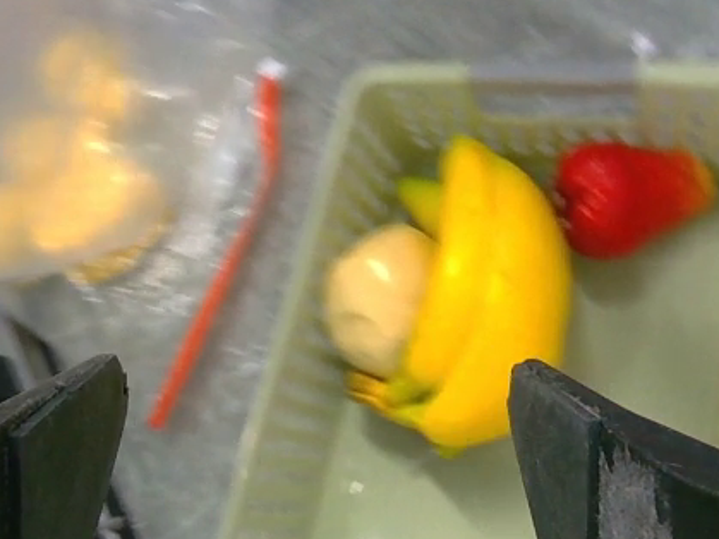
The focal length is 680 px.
farther one between point x=337, y=414 and the pale round fruit at x=380, y=299	point x=337, y=414
sensor-to-point x=167, y=536 distance	417 mm
the pale green rectangular tray at x=501, y=86 depth estimate	338 mm
spatial distance the pale round fruit at x=380, y=299 to the pale green rectangular tray at x=501, y=86	122 mm
point x=270, y=476 observed depth	334 mm
estimated depth of point x=275, y=532	344 mm
lens-to-point x=716, y=215 distance	349 mm
distance camera to point x=465, y=83	343 mm
